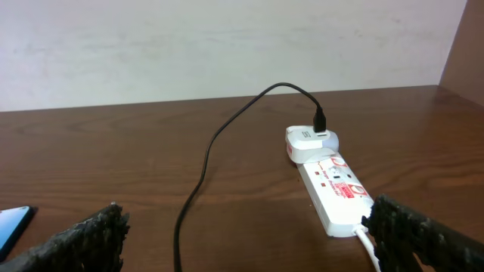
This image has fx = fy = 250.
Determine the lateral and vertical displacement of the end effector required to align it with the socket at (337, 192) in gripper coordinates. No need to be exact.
12cm to the right / 11cm down
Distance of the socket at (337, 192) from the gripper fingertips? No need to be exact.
around 23cm
